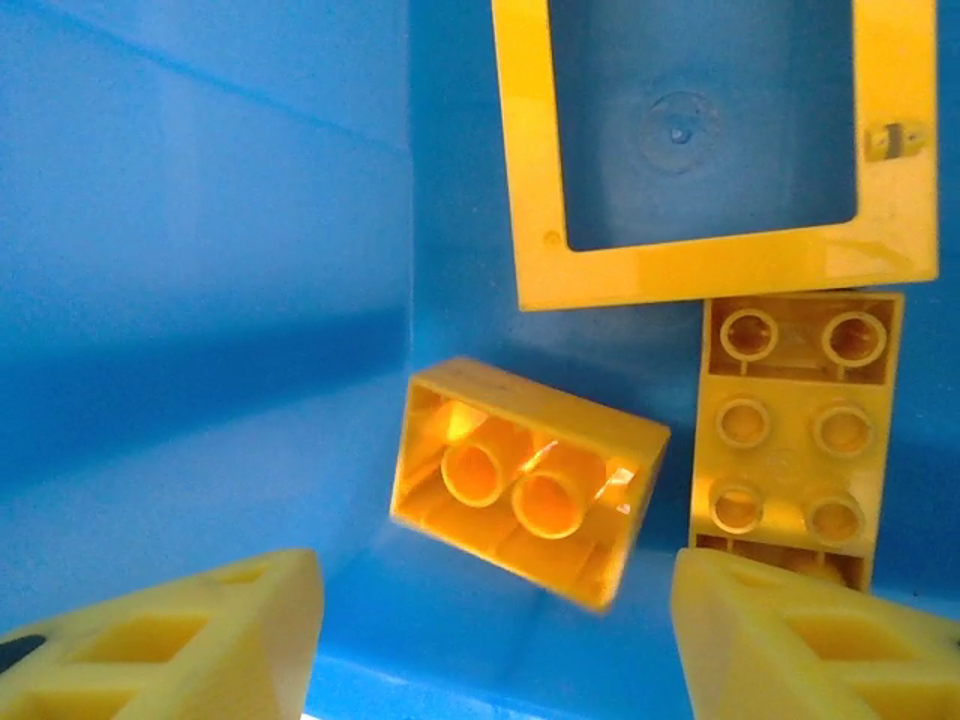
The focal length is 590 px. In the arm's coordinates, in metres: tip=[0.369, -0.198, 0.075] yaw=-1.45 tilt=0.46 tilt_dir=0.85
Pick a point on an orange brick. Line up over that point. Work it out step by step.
Orange brick: pixel (525, 480)
Going straight down, the gripper lands at: (530, 532)
Offset right in the picture ≈ -0.002 m
Offset up in the picture ≈ 0.009 m
Picture right, in the arm's axes = (cos(yaw), sin(yaw)) = (cos(-1.45), sin(-1.45)) = (0.121, -0.993)
Picture up, in the arm's axes = (-sin(yaw), cos(yaw)) = (0.993, 0.121)
Move = offset right × picture right + offset up × picture up = -0.002 × (0.121, -0.993) + 0.009 × (0.993, 0.121) = (0.009, 0.003) m
Target = tip + move = (0.369, -0.198) + (0.009, 0.003) = (0.378, -0.195) m
Length of the move = √(0.009² + 0.003²) = 0.009 m
Already lined up (within 0.02 m)? 0.009 < 0.02, so yes
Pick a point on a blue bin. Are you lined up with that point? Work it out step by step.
Blue bin: pixel (197, 300)
Going straight down, the gripper lands at: (530, 532)
Offset right in the picture ≈ -0.044 m
Offset up in the picture ≈ 0.045 m
Picture right, in the arm's axes = (cos(yaw), sin(yaw)) = (cos(-1.45), sin(-1.45)) = (0.121, -0.993)
Picture up, in the arm's axes = (-sin(yaw), cos(yaw)) = (0.993, 0.121)
Move = offset right × picture right + offset up × picture up = -0.044 × (0.121, -0.993) + 0.045 × (0.993, 0.121) = (0.039, 0.049) m
Target = tip + move = (0.369, -0.198) + (0.039, 0.049) = (0.408, -0.149) m
Length of the move = √(0.039² + 0.049²) = 0.063 m
Lined up (within 0.02 m)? 0.063 ≥ 0.02, so no
